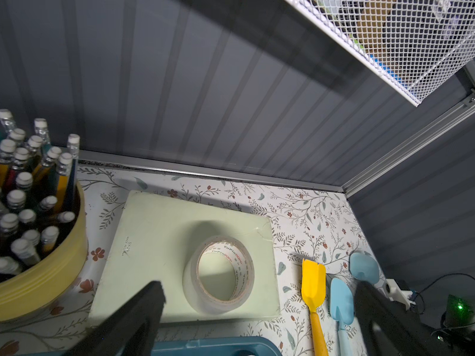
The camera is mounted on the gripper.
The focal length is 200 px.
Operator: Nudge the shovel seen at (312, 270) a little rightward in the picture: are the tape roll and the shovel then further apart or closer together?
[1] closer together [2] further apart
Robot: 2
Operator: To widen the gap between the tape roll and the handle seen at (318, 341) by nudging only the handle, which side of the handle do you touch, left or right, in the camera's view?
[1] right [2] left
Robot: 2
